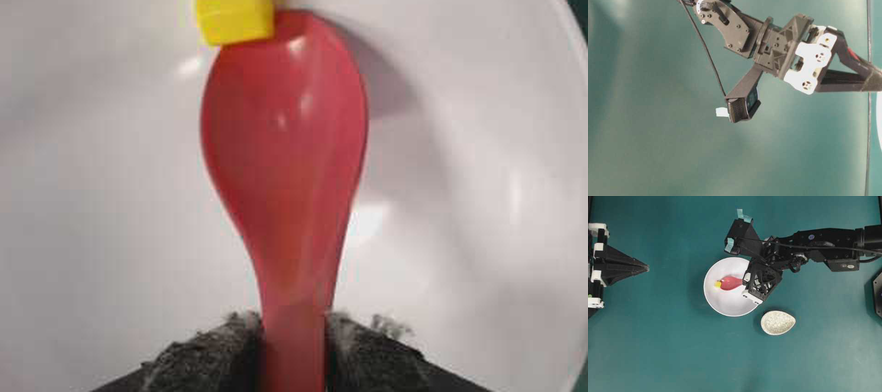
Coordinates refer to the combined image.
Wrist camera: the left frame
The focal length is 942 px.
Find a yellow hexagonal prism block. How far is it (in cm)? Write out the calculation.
Position in the image: (234, 10)
Edges: (194, 14), (274, 1)
Size in pixels = sqrt((274 - 194)^2 + (14 - 1)^2) = 81 px
Physical size: about 1.7 cm
Distance from the camera = focal length * physical size / size in pixels = 942 * 1.7 / 81 = 19.8 cm
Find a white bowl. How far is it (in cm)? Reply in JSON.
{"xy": [24, 223], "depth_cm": 22.1}
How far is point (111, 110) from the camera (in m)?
0.226
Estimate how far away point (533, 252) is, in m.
0.186
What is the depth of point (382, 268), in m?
0.223
